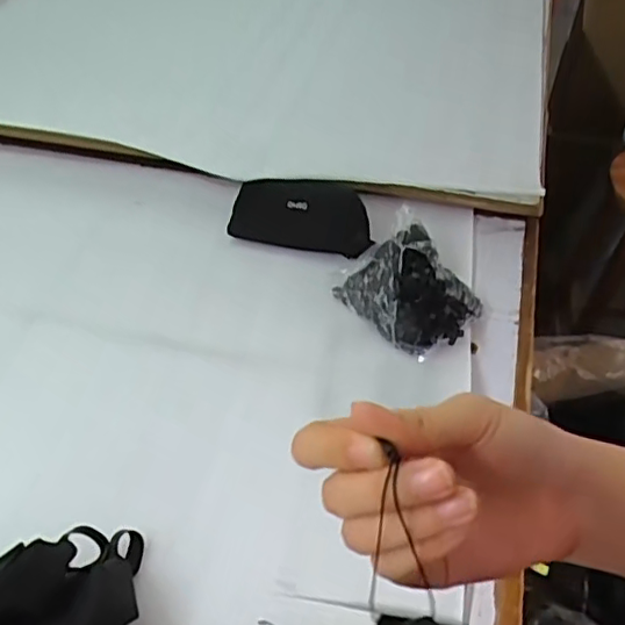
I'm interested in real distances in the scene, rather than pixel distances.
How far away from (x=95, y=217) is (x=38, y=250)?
3.25 inches

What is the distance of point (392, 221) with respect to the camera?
2.707 feet

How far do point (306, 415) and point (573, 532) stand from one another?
1.562ft

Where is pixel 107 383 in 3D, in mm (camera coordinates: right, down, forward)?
(-243, 85, 787)

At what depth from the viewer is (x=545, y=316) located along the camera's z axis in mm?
1588

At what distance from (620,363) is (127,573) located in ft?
2.386

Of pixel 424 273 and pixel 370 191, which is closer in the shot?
pixel 424 273

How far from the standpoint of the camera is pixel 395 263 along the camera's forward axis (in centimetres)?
77.8

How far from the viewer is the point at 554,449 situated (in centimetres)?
26.2

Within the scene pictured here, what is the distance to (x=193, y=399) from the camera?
0.763 meters

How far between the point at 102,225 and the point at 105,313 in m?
0.123

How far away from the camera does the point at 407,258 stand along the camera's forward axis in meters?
0.784

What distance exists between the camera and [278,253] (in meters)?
0.869

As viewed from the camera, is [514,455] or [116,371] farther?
[116,371]

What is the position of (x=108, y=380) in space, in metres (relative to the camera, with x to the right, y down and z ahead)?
(-0.242, 0.081, 0.787)

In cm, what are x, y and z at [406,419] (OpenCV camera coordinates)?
(3.2, 3.7, 22.7)

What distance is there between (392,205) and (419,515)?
26.06 inches

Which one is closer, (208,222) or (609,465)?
(609,465)

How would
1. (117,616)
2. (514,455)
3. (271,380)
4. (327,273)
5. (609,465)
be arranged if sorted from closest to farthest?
(514,455)
(609,465)
(117,616)
(271,380)
(327,273)

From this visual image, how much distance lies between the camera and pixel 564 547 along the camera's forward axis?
0.266 m

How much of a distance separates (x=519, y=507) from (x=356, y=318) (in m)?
0.539

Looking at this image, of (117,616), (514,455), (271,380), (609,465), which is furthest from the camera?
(271,380)

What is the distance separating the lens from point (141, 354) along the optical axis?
30.60 inches
